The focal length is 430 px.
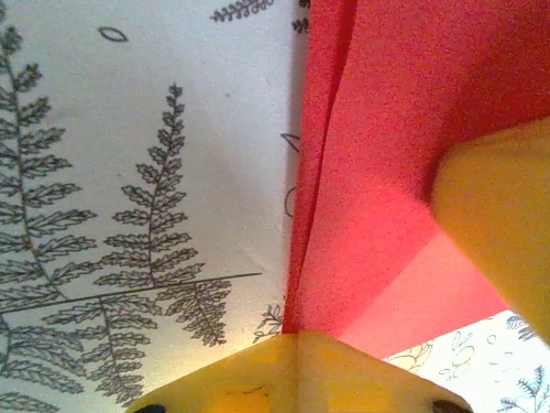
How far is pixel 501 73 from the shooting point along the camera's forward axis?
0.272 ft

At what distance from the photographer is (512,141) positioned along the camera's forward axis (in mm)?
76

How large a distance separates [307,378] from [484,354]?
0.301 feet

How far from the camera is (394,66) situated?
0.07 m

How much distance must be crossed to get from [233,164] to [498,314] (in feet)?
0.34

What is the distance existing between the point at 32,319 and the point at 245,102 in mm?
46

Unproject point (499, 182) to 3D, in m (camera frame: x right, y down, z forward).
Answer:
(0.039, -0.004, 0.072)

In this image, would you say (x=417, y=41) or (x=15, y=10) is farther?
(x=417, y=41)

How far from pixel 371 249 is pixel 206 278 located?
0.04 m

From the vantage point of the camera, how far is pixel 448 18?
72 millimetres

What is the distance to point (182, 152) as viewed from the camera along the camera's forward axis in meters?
0.06

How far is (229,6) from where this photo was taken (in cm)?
5.8

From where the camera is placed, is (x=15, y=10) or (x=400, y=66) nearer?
(x=15, y=10)

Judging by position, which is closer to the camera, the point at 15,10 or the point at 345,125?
the point at 15,10

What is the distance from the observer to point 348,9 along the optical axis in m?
0.06

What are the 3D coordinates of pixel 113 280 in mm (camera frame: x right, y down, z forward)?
(-25, 12, 68)

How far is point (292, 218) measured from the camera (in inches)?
3.08

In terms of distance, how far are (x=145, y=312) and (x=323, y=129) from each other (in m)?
0.04

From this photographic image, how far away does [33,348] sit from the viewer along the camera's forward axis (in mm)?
68

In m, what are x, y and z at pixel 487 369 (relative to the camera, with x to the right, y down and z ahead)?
(0.072, 0.055, 0.142)

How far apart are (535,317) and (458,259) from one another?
0.04 meters
